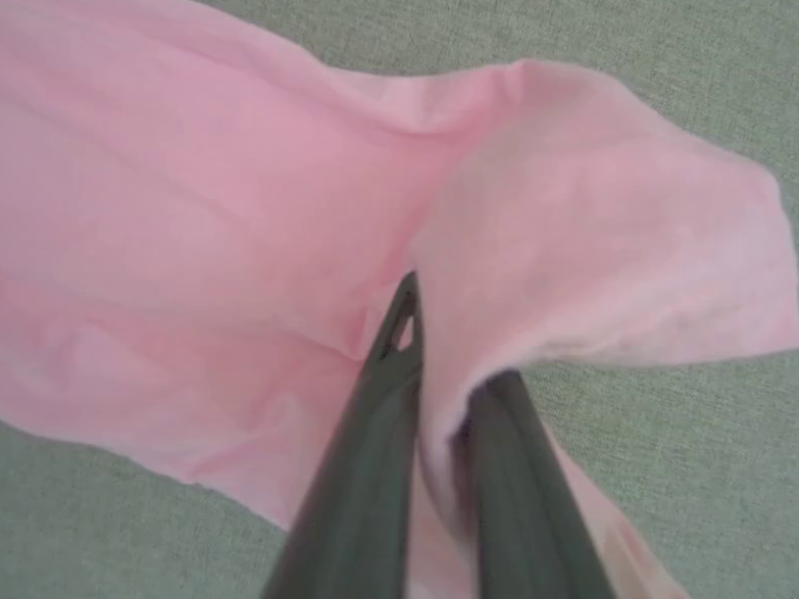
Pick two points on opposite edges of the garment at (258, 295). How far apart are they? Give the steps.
True span ≈ 14.3 cm
Opposite edges: (221, 490), (306, 52)
Span in the image = √((306 - 221)² + (490 - 52)²) = 446 px
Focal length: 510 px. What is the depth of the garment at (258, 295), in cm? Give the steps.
Distance = focal length · true span / span in the image = 510 · 14.3 / 446 = 16.4 cm
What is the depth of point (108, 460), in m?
0.169
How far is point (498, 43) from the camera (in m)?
0.182
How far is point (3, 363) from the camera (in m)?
0.152
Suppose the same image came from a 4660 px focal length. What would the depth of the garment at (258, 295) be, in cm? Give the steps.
Distance = focal length · true span / span in the image = 4660 · 14.3 / 446 = 149.4 cm
